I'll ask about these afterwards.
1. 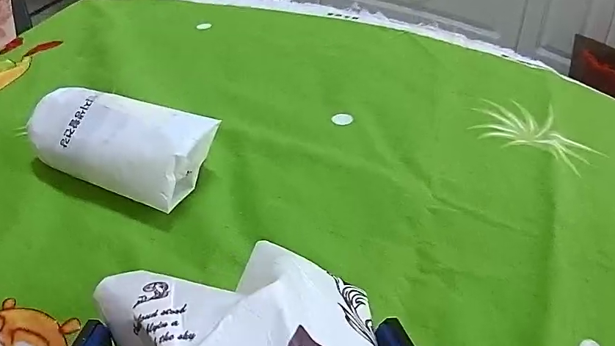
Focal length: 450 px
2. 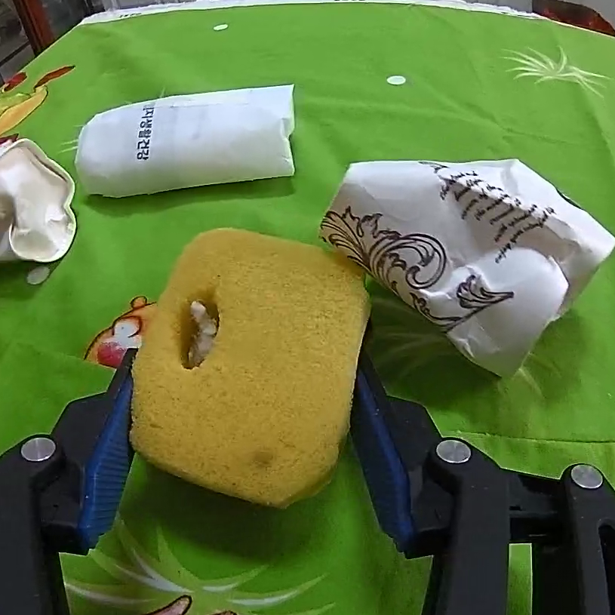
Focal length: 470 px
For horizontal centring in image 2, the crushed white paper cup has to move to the left.
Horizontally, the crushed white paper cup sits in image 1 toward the left.
